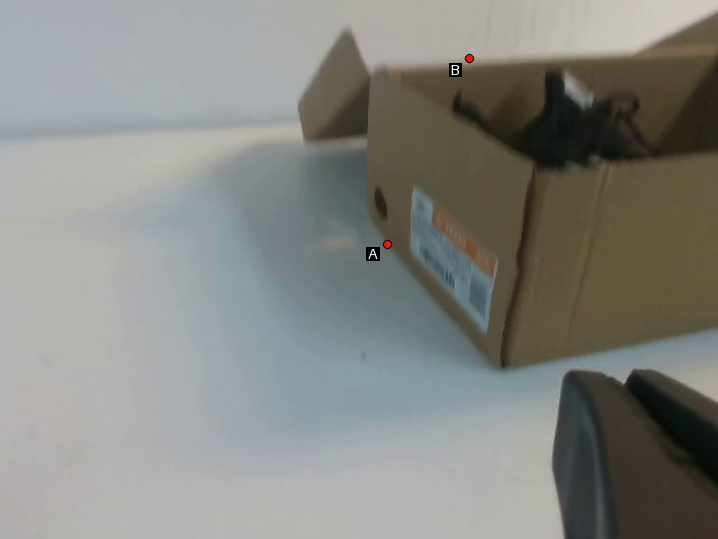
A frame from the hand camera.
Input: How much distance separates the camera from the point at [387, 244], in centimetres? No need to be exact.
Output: 50 cm
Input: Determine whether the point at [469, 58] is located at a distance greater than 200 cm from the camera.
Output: No
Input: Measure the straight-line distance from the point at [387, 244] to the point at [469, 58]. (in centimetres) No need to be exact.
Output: 37 cm
